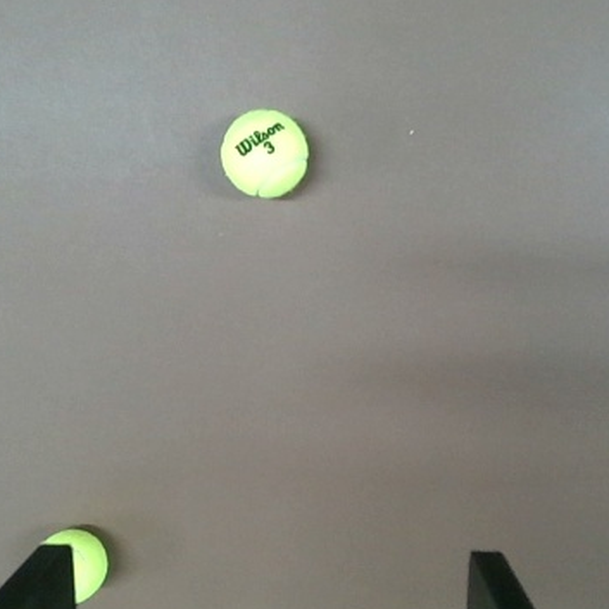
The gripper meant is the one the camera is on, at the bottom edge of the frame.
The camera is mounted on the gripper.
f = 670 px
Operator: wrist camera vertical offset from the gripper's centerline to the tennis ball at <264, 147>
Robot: Roughly 17.4 cm up.
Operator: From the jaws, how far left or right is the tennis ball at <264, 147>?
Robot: Roughly 2.8 cm to the left.
